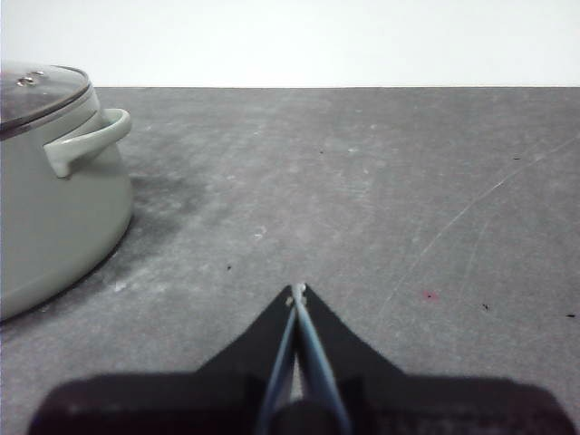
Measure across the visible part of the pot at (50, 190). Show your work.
Physical size ~ 19.0 cm
Edge pixels: (66, 67), (66, 288)
Apparent size = 288 - 67 = 221 px
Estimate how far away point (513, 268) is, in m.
0.310
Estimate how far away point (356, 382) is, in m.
0.063
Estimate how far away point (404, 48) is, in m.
0.696
